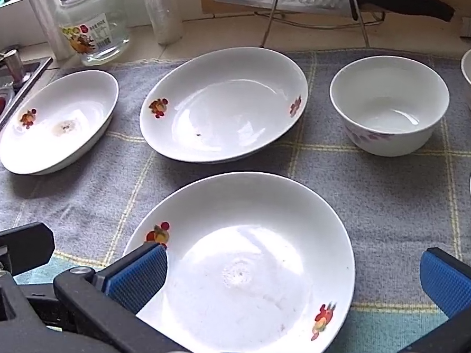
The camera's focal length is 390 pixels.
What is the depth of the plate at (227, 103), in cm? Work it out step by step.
True span ≈ 17.5 cm
Edges: (143, 136), (304, 75)
Span in pixels = √((304 − 143)² + (136 − 75)²) = 172 px
Depth = focal length × true span ÷ span in pixels = 390 × 17.5 ÷ 172 = 39.7 cm
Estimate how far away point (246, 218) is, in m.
0.318
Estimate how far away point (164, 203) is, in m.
0.310
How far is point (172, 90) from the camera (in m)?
0.429
